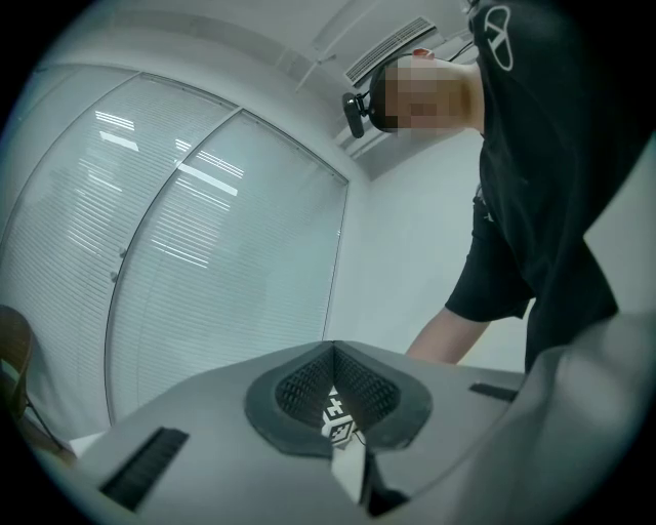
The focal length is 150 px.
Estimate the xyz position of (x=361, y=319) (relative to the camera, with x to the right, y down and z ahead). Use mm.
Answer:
(238, 405, 1064)

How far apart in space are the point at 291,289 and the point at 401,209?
102.0 centimetres

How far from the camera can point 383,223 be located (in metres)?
1.23

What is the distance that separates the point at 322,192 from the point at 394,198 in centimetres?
62.9

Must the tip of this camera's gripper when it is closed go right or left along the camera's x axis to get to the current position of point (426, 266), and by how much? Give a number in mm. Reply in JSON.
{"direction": "right", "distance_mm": 591}

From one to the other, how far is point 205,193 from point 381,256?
119.0 centimetres

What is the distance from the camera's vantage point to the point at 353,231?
4.025ft

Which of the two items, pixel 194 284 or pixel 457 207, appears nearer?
pixel 194 284

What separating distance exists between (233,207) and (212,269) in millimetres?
339

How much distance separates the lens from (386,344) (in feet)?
2.79

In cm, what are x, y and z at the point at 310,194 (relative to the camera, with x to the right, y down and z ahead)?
(-13.0, -49.7, 104.9)

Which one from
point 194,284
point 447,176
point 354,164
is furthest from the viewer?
point 354,164

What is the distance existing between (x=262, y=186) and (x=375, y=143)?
1209mm

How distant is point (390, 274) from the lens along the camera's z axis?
1023mm

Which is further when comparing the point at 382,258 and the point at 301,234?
the point at 382,258

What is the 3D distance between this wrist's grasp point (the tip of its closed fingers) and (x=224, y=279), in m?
0.73

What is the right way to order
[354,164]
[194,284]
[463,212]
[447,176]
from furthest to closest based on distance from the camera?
[354,164]
[447,176]
[463,212]
[194,284]

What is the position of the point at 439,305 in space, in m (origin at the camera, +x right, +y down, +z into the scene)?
(0.599, 0.225, 0.715)

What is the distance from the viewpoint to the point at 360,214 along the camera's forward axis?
133.0cm

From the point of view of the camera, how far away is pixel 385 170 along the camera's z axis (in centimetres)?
143.9

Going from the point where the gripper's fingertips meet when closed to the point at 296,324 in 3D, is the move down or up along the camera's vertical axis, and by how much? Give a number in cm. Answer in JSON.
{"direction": "down", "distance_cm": 29.0}

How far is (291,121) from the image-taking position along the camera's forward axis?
103.0cm

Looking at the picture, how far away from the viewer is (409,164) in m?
1.21

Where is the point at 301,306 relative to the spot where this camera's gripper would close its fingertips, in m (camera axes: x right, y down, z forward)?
(-0.160, 0.193, 0.755)

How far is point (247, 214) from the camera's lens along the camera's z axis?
76.2cm

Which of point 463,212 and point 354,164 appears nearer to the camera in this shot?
point 463,212

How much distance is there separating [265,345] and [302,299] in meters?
0.32
